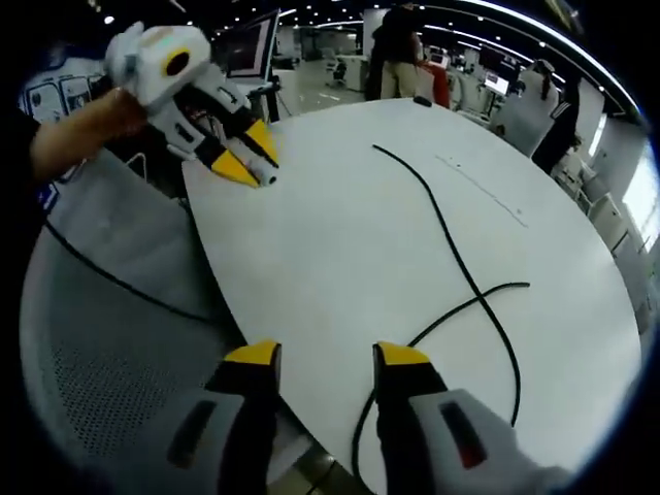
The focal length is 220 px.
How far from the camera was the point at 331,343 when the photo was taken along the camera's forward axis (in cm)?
23.7

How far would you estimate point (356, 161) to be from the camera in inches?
17.83

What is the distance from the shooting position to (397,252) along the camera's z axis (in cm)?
31.2

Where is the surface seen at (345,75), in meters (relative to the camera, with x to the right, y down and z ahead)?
(0.309, -3.448, 3.286)

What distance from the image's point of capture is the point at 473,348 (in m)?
0.22

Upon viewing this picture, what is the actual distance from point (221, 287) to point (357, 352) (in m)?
0.20

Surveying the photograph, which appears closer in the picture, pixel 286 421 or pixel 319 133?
pixel 286 421

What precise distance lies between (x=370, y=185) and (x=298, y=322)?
0.936ft

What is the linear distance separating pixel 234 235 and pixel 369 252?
215 mm

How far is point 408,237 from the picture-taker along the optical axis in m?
0.33

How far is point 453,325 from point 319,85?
5.04 meters

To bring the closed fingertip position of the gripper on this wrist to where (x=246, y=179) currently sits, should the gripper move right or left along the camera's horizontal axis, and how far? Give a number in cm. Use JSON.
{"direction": "left", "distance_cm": 7.8}

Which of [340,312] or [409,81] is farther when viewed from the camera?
[409,81]

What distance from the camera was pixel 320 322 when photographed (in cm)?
25.3

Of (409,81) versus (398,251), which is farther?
(409,81)

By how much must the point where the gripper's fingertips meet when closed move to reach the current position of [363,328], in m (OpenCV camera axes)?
(0.036, 0.032, 0.123)

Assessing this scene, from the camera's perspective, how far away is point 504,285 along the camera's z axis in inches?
10.53

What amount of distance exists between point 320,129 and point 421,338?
0.58 metres

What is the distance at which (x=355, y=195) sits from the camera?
384mm

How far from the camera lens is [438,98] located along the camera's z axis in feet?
5.20

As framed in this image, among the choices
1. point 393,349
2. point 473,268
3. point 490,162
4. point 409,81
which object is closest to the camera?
point 393,349

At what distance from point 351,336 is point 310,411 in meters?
0.10

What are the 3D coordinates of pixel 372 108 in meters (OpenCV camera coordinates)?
(0.161, -0.537, 0.691)

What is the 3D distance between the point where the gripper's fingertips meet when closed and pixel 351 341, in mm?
123

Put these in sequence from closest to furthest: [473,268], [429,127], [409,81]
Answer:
[473,268]
[429,127]
[409,81]

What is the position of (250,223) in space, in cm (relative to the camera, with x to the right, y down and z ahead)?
(-13.4, -4.5, 34.6)

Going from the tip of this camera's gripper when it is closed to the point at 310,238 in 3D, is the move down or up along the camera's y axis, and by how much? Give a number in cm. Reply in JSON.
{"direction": "up", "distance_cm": 7.9}
